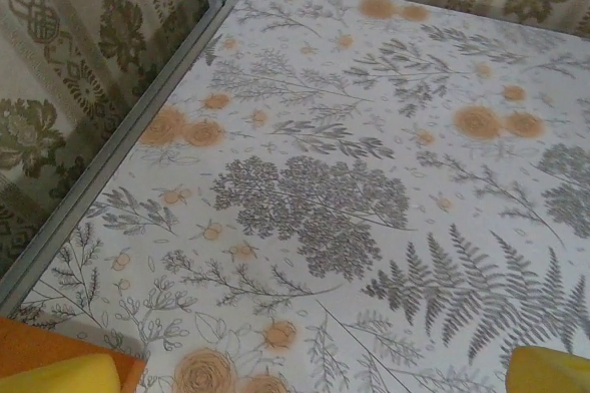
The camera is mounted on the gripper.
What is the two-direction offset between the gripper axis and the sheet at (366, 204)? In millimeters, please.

Move 46 millimeters to the right and 46 millimeters down.

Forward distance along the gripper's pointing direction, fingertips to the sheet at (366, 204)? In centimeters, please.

21.6 centimeters forward.

